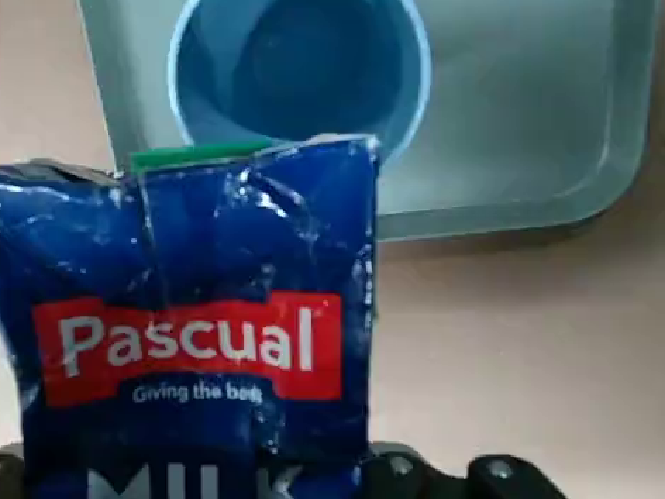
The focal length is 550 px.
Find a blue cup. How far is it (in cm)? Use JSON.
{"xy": [297, 45], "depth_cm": 25.1}
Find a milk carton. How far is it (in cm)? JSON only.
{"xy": [185, 347], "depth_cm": 8.6}
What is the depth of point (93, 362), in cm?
8.6
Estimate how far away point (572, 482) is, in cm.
33.6
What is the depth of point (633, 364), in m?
0.30
